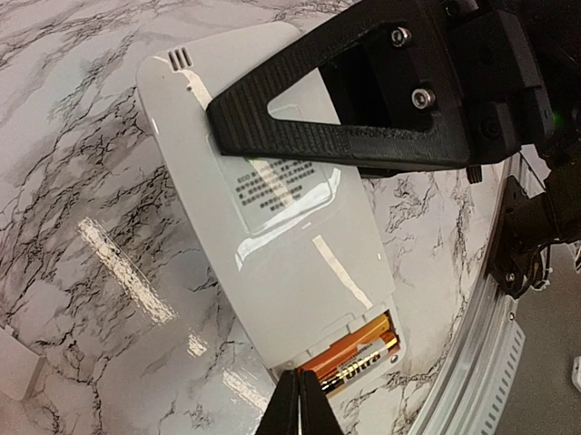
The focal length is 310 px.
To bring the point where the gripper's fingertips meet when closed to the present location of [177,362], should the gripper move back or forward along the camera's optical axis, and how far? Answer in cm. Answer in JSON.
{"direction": "forward", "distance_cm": 7.0}

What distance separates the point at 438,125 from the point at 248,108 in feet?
0.185

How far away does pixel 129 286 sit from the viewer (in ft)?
0.551

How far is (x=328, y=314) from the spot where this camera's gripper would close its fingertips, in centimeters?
2.6

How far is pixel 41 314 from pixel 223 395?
12.6 centimetres

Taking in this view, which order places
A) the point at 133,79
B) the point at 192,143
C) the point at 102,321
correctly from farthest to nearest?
the point at 133,79 > the point at 102,321 > the point at 192,143

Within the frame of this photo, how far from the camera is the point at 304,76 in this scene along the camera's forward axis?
8.5cm

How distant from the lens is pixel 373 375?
10.8 cm

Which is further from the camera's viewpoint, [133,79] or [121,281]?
[133,79]

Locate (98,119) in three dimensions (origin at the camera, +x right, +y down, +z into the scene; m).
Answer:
(-0.153, -0.081, 0.194)

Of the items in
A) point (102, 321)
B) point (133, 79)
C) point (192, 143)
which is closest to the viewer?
point (192, 143)

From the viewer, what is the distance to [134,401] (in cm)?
14.4

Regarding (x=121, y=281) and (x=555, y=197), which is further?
(x=555, y=197)

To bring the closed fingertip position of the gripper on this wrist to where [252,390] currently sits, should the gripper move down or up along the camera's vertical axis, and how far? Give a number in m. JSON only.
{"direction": "down", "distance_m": 0.052}

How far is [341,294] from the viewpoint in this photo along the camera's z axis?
0.097 metres

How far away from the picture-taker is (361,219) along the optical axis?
0.097m

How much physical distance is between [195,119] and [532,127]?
0.104 meters

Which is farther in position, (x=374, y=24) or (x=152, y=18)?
(x=152, y=18)

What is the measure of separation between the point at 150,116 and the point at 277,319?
0.069 meters

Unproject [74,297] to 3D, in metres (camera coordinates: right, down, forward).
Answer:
(-0.136, 0.045, 0.151)

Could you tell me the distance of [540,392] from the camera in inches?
10.86

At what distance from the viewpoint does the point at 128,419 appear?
0.454 ft

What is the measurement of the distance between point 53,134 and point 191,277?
0.156 m

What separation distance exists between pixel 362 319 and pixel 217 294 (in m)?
0.113

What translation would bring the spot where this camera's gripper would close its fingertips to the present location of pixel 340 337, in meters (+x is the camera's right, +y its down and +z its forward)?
(0.014, -0.014, 0.007)

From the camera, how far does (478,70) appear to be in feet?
0.257

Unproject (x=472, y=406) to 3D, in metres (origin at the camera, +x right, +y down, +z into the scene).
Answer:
(0.173, 0.179, 0.230)
